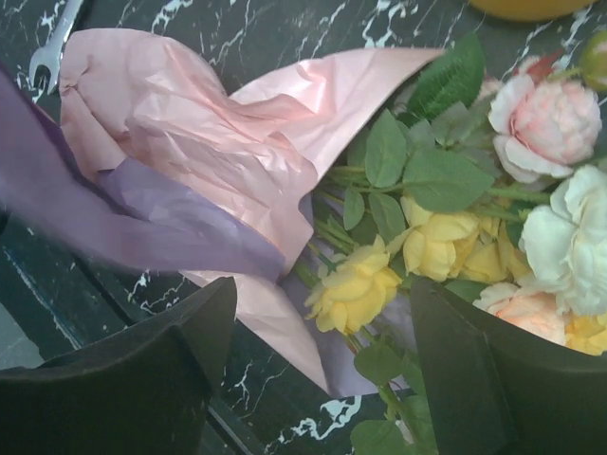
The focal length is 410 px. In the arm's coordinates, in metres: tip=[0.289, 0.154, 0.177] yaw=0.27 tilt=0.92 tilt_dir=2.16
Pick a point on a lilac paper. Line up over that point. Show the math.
Lilac paper: at (1, 141)
Where the gripper would land: (373, 260)
Error right in the image ~ -0.123 m
Error up in the image ~ 0.056 m
Image right, in the arm's axes = (cos(yaw), sin(yaw)) = (cos(0.27), sin(0.27)) = (0.964, 0.267)
Image up, in the arm's axes = (-sin(yaw), cos(yaw)) = (-0.267, 0.964)
Move = error right * image right + error up * image up = -0.123 * (0.964, 0.267) + 0.056 * (-0.267, 0.964) = (-0.134, 0.021) m
Goal = tip + move = (0.289, 0.154) + (-0.134, 0.021) = (0.155, 0.175) m
Length of the move = sqrt((-0.134)**2 + 0.021**2) = 0.136 m
Lined up before the move (within 0.02 m)? 0.136 >= 0.02, so no
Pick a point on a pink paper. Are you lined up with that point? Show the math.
Pink paper: at (250, 144)
Where the gripper would land: (373, 260)
Error right in the image ~ -0.091 m
Error up in the image ~ 0.076 m
Image right, in the arm's axes = (cos(yaw), sin(yaw)) = (cos(0.27), sin(0.27)) = (0.964, 0.267)
Image up, in the arm's axes = (-sin(yaw), cos(yaw)) = (-0.267, 0.964)
Move = error right * image right + error up * image up = -0.091 * (0.964, 0.267) + 0.076 * (-0.267, 0.964) = (-0.108, 0.049) m
Goal = tip + move = (0.289, 0.154) + (-0.108, 0.049) = (0.181, 0.203) m
Length of the move = sqrt((-0.108)**2 + 0.049**2) = 0.119 m
Lined up (within 0.02 m)? 0.119 >= 0.02, so no
